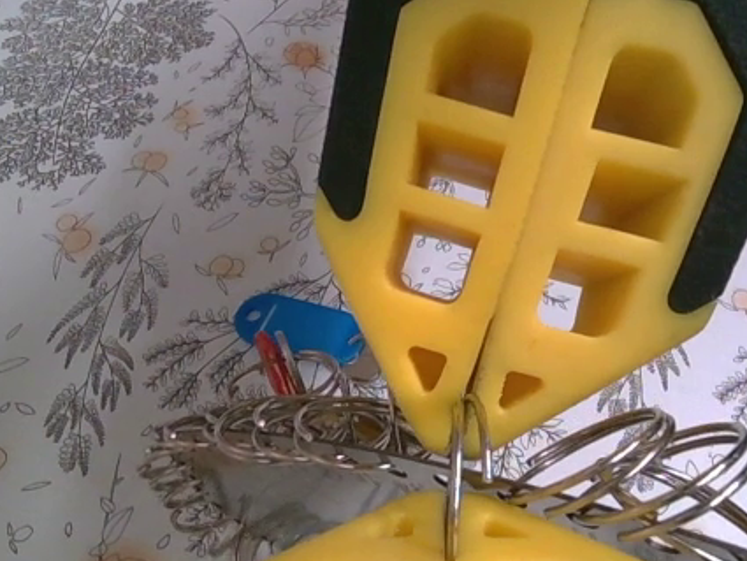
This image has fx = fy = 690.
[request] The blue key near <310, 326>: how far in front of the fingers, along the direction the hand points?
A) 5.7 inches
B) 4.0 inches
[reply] A) 5.7 inches
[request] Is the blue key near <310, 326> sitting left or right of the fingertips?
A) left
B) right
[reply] A) left
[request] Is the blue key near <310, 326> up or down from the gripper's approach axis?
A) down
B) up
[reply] A) down
